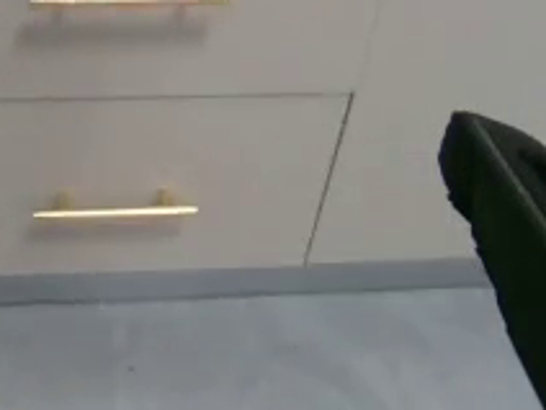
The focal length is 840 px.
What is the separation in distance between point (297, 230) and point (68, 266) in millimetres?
239

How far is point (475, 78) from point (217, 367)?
37.6 cm

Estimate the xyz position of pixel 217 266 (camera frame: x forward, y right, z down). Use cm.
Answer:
(91.3, -6.1, 6.5)

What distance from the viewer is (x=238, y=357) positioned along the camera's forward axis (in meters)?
0.911

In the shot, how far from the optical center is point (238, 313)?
37.26 inches

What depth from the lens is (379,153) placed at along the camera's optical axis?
0.853 m

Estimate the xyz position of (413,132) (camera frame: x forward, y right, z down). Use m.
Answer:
(0.844, 0.126, -0.069)

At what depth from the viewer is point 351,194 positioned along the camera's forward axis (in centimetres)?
88.5

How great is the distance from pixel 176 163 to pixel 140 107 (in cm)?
7.9

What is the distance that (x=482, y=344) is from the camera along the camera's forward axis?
1000 millimetres

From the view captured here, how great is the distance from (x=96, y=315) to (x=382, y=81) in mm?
382

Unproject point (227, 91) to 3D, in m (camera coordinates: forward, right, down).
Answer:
(0.745, -0.040, -0.099)

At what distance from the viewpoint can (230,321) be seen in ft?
3.080

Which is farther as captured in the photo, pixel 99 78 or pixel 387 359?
pixel 387 359

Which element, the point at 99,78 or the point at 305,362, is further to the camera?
the point at 305,362

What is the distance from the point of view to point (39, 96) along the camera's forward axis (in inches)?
27.19

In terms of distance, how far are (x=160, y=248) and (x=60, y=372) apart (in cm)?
16.3

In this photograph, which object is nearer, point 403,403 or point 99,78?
point 99,78

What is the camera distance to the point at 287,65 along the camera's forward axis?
74.4cm

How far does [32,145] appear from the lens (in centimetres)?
72.4

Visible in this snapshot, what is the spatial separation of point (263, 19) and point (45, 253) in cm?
32.4
